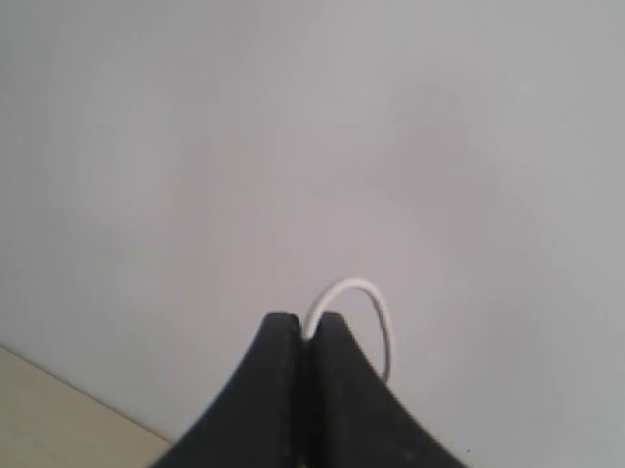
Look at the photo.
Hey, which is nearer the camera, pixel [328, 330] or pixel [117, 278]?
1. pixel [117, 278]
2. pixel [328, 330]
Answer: 2.
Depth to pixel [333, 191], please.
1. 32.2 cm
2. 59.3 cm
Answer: 2.
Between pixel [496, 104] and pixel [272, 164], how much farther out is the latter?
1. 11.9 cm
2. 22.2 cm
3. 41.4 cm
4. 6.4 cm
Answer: 1.
